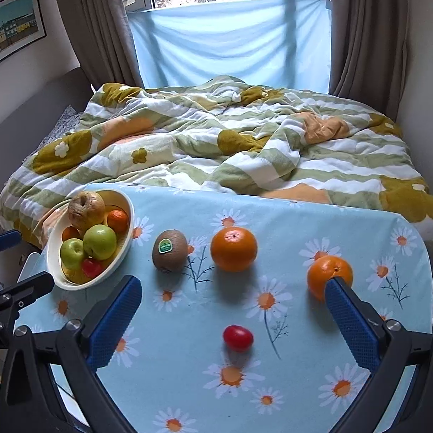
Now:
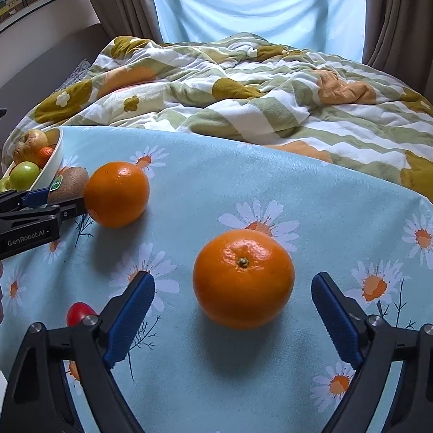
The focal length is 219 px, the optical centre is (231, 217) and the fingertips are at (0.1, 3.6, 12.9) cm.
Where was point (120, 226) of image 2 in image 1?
[244, 269]
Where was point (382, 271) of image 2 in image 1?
[384, 262]
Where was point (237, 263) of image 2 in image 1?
[334, 270]
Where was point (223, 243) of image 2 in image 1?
[321, 264]
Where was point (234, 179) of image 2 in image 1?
[298, 227]
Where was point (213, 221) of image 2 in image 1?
[296, 255]
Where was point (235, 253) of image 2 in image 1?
[330, 266]
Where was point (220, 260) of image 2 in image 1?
[326, 271]
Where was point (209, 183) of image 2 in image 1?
[284, 232]
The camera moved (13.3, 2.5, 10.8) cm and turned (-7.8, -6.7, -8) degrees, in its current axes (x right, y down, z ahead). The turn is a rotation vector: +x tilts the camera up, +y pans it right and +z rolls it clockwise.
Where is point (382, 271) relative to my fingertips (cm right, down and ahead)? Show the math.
In image 1: (384, 262)
Lens distortion: too large to triangulate
Estimated depth: about 13.3 cm
Right of the camera: about 11.5 cm
Down from the camera: about 4.1 cm
From the fingertips = (right, down, depth) - fingertips = (11.5, 4.1, 13.3) - (0.1, 3.6, 12.9) = (11.4, 0.5, 0.4) cm
Is that point where the fingertips would close? no
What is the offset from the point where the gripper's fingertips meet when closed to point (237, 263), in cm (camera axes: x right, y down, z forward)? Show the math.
In image 1: (334, 270)
Lens distortion: too large to triangulate
Estimated depth: about 10.7 cm
Right of the camera = (x - centre x) * depth / focal length = (237 - 231) * 10.7 / 219 = 0.3 cm
Down from the camera = (y - centre y) * depth / focal length = (263 - 217) * 10.7 / 219 = 2.2 cm
From the fingertips = (right, down, depth) - fingertips = (0.3, 2.2, 10.7) - (0.1, 3.6, 12.9) = (0.2, -1.4, -2.2) cm
Is that point where the fingertips would close? no
